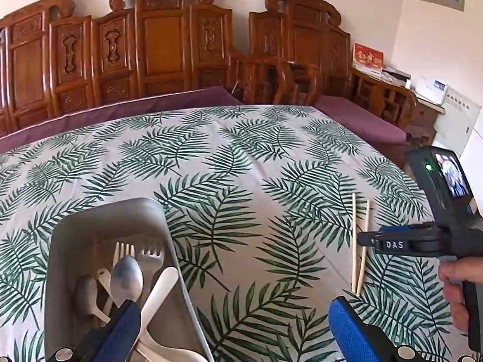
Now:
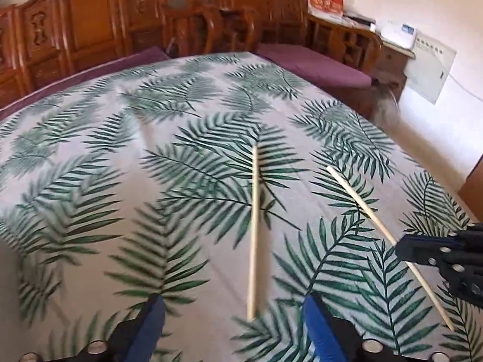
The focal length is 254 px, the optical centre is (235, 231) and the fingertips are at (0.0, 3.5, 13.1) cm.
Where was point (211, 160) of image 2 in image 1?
[312, 194]
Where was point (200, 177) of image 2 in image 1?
[308, 205]
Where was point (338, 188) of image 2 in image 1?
[392, 222]
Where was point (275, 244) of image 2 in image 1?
[361, 252]
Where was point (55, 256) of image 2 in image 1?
[207, 243]
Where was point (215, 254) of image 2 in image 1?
[327, 253]
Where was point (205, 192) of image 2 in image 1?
[313, 215]
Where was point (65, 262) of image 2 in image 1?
[217, 247]
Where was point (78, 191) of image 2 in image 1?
[216, 199]
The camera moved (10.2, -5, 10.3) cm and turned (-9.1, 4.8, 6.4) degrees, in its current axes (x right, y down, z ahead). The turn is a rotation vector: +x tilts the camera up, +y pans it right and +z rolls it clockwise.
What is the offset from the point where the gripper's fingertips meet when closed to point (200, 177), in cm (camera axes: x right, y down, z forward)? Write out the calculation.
Same point in image 1: (308, 205)
Lens distortion: small
With the camera's turn undone = (308, 205) rotated by (9.1, -4.8, -6.4) degrees = (282, 157)
Parallax in x = 282 − 200 = 82 px
Pixels from centre = 282 − 235 = 47 px
Depth = (focal length × move right − pixels from centre × move ahead) / parallax = (254 × 10.2 − 47 × 10.3) / 82 = (2590.8 − 484.1) / 82 = 2106.7 / 82 = 25.7 cm
Right of the camera = (x − centre x) × depth / focal length = (200 − 235) × 25.7 / 254 = -3.5 cm
Down from the camera = (y − centre y) × depth / focal length = (177 − 231) × 25.7 / 254 = -5.5 cm
Offset = (right, down, depth) − fingertips = (-3.5, -5.5, 25.7) − (0.0, 3.5, 13.1) = (-3.5, -9.0, 12.6) cm
Between the fingers? no
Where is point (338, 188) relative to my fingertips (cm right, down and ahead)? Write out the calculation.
Same point in image 1: (392, 222)
Lens distortion: too large to triangulate
Estimated depth ≈ 25.6 cm
Right of the camera ≈ 11.1 cm
Down from the camera ≈ -4.7 cm
Offset = (right, down, depth) − fingertips = (11.1, -4.7, 25.6) − (0.0, 3.5, 13.1) = (11.1, -8.2, 12.5) cm
Between the fingers? no
